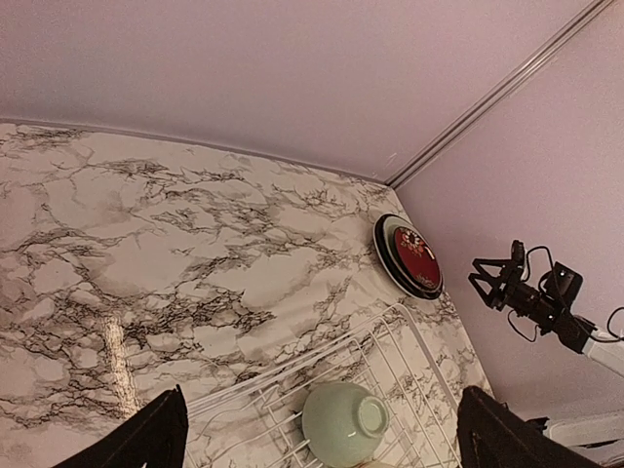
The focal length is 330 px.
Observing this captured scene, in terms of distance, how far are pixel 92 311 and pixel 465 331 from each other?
0.81 m

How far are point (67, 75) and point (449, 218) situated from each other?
0.91 m

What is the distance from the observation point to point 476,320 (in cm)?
79.6

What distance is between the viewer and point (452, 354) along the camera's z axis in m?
0.69

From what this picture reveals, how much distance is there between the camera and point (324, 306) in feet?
1.71

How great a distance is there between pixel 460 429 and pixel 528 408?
85.2 cm

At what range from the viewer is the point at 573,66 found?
588 millimetres

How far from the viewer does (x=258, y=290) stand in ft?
1.50

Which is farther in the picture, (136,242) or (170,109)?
(170,109)

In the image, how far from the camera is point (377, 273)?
0.67 m

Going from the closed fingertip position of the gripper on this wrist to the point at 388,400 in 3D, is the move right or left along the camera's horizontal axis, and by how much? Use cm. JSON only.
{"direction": "right", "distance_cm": 11.4}

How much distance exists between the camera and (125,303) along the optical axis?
32.4 centimetres

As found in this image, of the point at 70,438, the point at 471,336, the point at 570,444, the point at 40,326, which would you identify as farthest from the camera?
the point at 471,336

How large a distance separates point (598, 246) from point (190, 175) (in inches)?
34.14

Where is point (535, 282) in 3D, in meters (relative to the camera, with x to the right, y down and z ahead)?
(0.537, 0.103, 0.687)

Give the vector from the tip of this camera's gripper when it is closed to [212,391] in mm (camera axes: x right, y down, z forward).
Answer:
(-121, 117, 240)

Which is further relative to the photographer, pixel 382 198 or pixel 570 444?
pixel 382 198

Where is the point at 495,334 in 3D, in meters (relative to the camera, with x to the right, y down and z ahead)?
(0.466, 0.247, 0.755)

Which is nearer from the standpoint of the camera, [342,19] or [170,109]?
[342,19]

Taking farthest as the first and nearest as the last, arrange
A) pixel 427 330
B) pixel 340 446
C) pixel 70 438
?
pixel 427 330, pixel 340 446, pixel 70 438

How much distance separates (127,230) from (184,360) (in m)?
0.18

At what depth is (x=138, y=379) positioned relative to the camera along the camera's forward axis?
28.8 centimetres

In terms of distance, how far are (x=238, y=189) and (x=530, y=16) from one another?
75.4cm

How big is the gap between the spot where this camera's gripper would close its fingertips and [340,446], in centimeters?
29.4

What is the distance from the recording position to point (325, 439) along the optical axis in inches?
12.98

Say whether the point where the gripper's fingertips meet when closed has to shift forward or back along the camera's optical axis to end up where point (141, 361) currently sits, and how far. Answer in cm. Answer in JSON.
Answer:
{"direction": "forward", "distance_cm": 20.9}

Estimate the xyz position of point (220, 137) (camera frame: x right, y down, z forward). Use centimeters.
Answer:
(-18.1, -19.1, 57.5)
